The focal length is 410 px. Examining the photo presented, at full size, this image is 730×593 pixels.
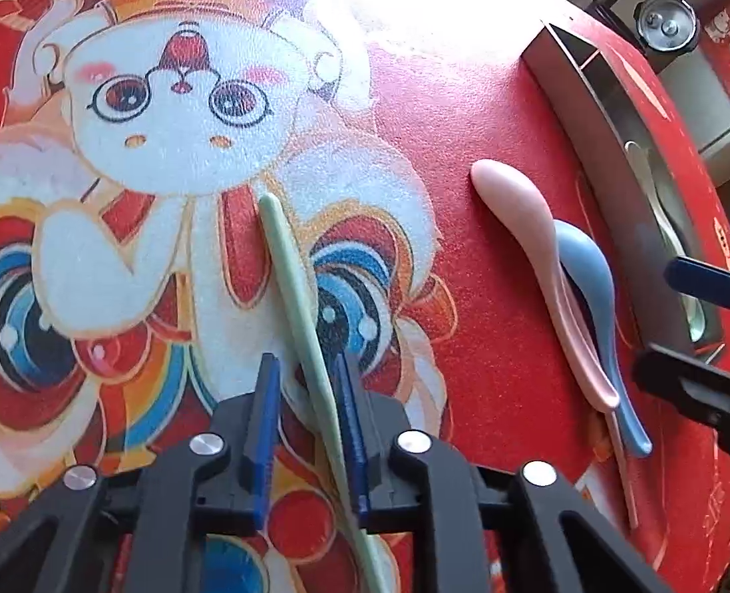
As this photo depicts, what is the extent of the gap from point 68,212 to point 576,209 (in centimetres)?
27.5

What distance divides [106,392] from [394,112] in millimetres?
182

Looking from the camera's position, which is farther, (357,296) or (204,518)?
(357,296)

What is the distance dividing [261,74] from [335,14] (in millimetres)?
81

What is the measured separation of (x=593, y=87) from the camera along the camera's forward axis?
30.4cm

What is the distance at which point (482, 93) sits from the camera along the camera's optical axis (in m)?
0.236

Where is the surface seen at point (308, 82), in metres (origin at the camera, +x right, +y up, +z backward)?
(-0.025, 0.105, -0.180)

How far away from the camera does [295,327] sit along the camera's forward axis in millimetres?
143

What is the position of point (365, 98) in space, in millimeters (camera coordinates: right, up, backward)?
(3, 100, -192)

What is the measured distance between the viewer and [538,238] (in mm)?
188

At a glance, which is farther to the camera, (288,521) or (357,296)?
(357,296)

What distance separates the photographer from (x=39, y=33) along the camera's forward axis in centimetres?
12.7

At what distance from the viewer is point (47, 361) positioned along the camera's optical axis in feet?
0.340

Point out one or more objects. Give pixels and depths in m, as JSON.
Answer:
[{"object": "pale green chopstick", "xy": [297, 298], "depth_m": 0.146}]

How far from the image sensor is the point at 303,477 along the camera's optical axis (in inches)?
5.10

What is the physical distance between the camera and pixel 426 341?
0.163 m

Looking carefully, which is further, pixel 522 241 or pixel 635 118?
pixel 635 118

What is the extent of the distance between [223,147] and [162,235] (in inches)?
1.83
